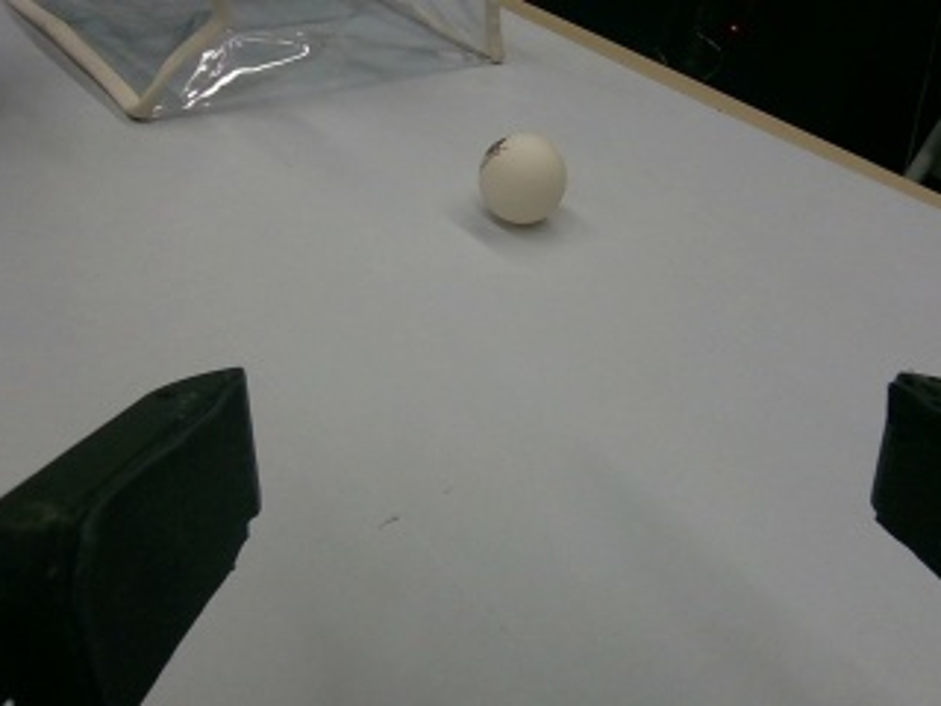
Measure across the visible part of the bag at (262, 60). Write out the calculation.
Physical size ≈ 25.3 cm
Edges: (74, 60), (498, 60)
Size in pixels = 498 - 74 = 424 px
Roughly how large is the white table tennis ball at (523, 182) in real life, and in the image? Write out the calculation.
Physical size ≈ 3.9 cm
Edges: (523, 133), (523, 225)
Size in pixels = 225 - 133 = 92 px
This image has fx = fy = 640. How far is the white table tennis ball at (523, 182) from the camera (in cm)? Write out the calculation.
Depth = focal length · physical size / size in pixels = 640 · 3.9 / 92 = 27.1 cm
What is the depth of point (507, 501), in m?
0.186
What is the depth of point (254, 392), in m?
0.201
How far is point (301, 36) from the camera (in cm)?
42.5
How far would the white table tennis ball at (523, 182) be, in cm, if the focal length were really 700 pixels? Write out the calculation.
Depth = focal length · physical size / size in pixels = 700 · 3.9 / 92 = 29.7 cm
